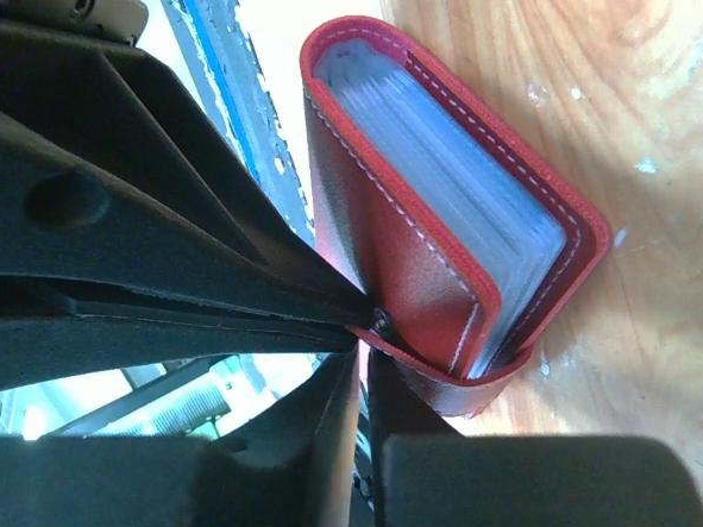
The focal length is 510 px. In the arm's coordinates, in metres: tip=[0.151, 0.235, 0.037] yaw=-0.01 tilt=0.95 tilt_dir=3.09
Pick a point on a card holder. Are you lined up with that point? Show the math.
Card holder: pixel (459, 231)
Going straight down, the gripper lands at: (438, 306)
Offset right in the picture ≈ 0.026 m
Offset up in the picture ≈ 0.063 m
Picture right, in the arm's axes = (cos(yaw), sin(yaw)) = (cos(-0.01), sin(-0.01)) = (1.000, -0.010)
Picture up, in the arm's axes = (-sin(yaw), cos(yaw)) = (0.010, 1.000)
Move = offset right * picture right + offset up * picture up = 0.026 * (1.000, -0.010) + 0.063 * (0.010, 1.000) = (0.027, 0.063) m
Goal = tip + move = (0.151, 0.235) + (0.027, 0.063) = (0.178, 0.298) m
Distance to move = sqrt(0.027^2 + 0.063^2) = 0.069 m
Lined up (within 0.02 m)? 0.069 >= 0.02, so no
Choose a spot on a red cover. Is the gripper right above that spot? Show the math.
Red cover: pixel (385, 240)
Going straight down, the gripper lands at: (438, 306)
Offset right in the picture ≈ 0.012 m (measured parallel to the ground, though from here the point appears left of the landing spot)
Offset up in the picture ≈ 0.053 m
Picture right, in the arm's axes = (cos(yaw), sin(yaw)) = (cos(-0.01), sin(-0.01)) = (1.000, -0.010)
Picture up, in the arm's axes = (-sin(yaw), cos(yaw)) = (0.010, 1.000)
Move = offset right * picture right + offset up * picture up = 0.012 * (1.000, -0.010) + 0.053 * (0.010, 1.000) = (0.013, 0.053) m
Goal = tip + move = (0.151, 0.235) + (0.013, 0.053) = (0.164, 0.288) m
Distance to move = sqrt(0.013^2 + 0.053^2) = 0.055 m
Lined up (within 0.02 m)? 0.055 >= 0.02, so no
